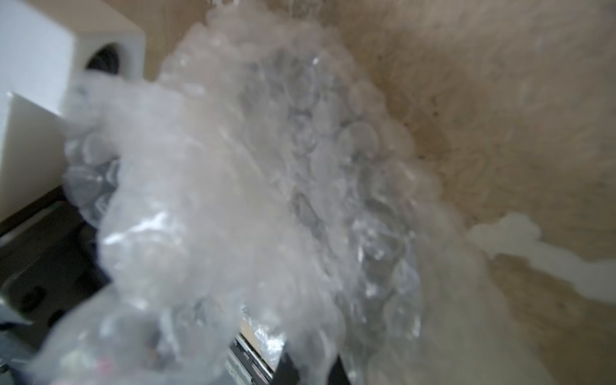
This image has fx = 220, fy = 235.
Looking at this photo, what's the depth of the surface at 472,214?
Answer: about 6.3 centimeters
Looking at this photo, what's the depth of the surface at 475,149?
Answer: about 5.8 centimeters
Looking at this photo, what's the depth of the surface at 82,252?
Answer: about 9.8 centimeters
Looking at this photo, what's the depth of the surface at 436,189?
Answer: about 6.7 centimeters
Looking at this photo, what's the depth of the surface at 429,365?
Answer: about 8.4 centimeters
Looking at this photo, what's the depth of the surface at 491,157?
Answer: about 5.7 centimeters
